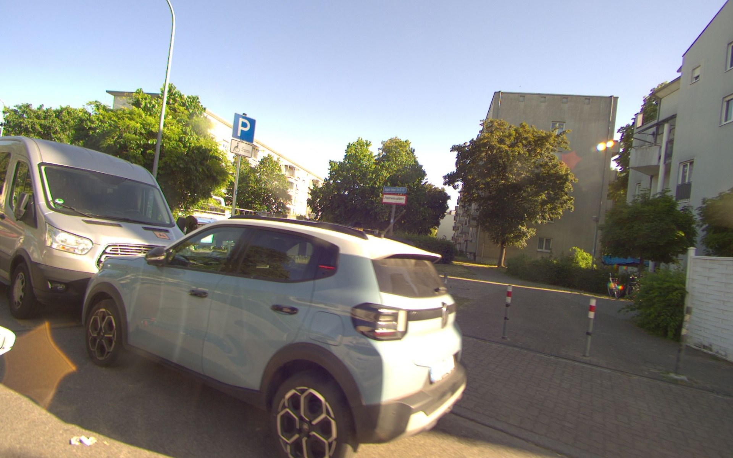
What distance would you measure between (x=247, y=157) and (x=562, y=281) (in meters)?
18.5

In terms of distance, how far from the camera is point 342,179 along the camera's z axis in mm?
34131

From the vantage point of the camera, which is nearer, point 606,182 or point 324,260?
point 324,260

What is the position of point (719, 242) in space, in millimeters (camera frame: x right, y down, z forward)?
(11292, 87, 12115)

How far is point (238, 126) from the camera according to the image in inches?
248

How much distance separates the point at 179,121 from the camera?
14.3m

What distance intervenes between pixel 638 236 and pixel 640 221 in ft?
2.22

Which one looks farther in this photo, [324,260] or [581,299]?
[581,299]

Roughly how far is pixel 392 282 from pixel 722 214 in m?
14.9

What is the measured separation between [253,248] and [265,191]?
41.6 metres

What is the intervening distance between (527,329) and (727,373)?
304cm

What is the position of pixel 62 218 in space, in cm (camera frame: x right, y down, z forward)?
(-389, -26, 479)

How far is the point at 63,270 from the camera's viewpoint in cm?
449

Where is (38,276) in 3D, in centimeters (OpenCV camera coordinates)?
(-385, 41, 440)

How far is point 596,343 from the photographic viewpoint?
728 cm

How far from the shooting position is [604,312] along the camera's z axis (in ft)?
38.2

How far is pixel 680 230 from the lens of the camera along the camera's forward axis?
17167 millimetres

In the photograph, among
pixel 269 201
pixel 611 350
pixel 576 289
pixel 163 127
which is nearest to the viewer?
pixel 611 350

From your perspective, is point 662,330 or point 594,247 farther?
point 594,247

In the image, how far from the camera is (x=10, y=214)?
205 inches

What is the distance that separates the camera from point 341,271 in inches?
99.8

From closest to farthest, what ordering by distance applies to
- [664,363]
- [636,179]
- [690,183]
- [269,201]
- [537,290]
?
[664,363] → [537,290] → [690,183] → [636,179] → [269,201]

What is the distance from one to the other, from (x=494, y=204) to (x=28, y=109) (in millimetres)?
32704
